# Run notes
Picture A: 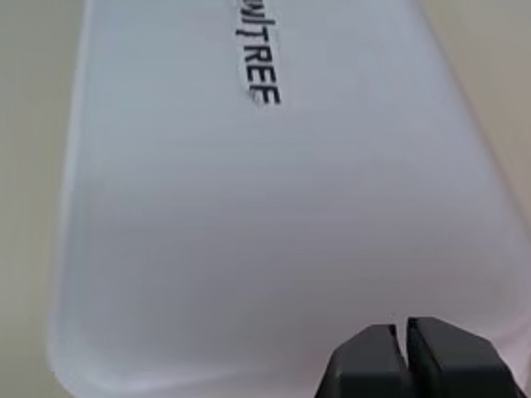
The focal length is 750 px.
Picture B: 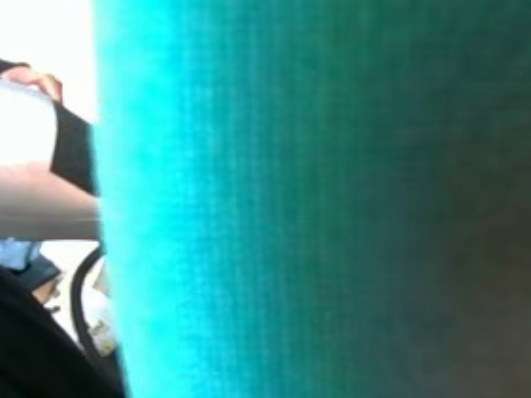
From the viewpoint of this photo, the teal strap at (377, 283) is 0.047 meters away.
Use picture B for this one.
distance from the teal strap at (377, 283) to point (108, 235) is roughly 0.018 meters
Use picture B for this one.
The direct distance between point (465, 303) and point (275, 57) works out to 0.020 meters.
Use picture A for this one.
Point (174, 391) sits 0.104 meters from the camera.
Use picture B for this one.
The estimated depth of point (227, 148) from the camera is 0.046 meters.
